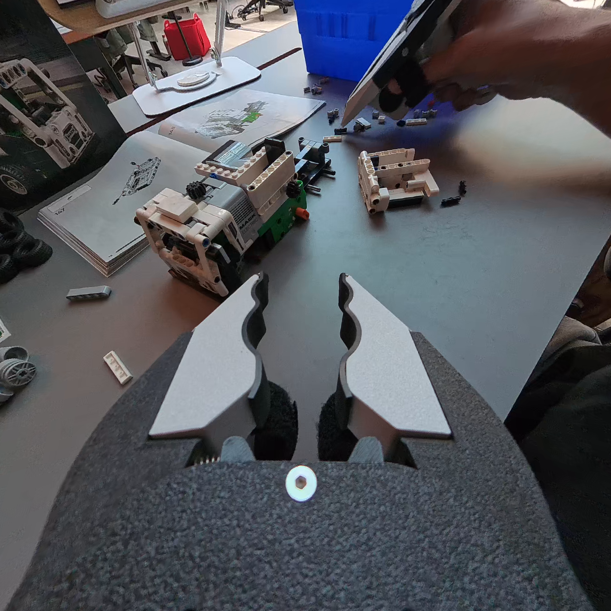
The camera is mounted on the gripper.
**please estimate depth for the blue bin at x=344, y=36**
375 millimetres

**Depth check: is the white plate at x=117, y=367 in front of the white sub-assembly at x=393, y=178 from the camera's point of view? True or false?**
true

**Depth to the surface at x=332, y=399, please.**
165 millimetres

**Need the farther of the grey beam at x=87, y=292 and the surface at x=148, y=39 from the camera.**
the surface at x=148, y=39

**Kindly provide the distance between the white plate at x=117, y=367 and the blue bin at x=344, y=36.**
515 millimetres

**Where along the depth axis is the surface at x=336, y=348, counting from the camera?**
184 millimetres

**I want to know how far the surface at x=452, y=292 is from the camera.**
196 millimetres

